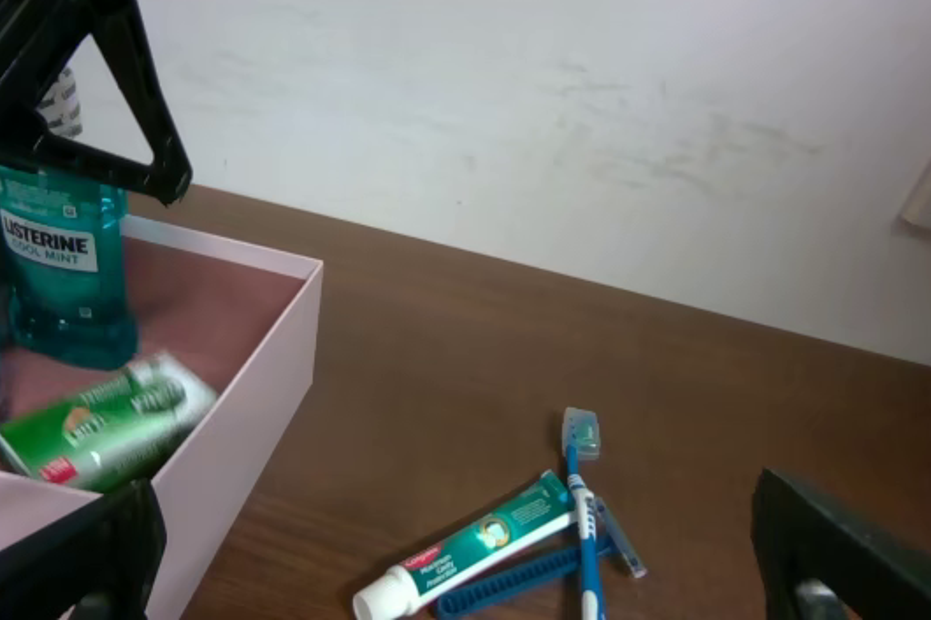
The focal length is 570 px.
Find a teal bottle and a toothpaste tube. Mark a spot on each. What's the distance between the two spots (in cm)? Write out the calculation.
Teal bottle: at (60, 208), depth: about 29.8 cm
Toothpaste tube: at (533, 515), depth: about 30.5 cm
Difference in the image plane: about 29.9 cm
Depth difference = 30.5 - 29.8 = 0.7 cm
Total distance = sqrt(difference in the image plane^2 + depth difference^2) = sqrt(29.9^2 + 0.7^2) = 29.9 cm
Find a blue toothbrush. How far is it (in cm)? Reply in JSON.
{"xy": [578, 424], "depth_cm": 37.9}
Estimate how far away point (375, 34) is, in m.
0.554
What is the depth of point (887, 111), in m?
0.509
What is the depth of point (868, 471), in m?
0.424
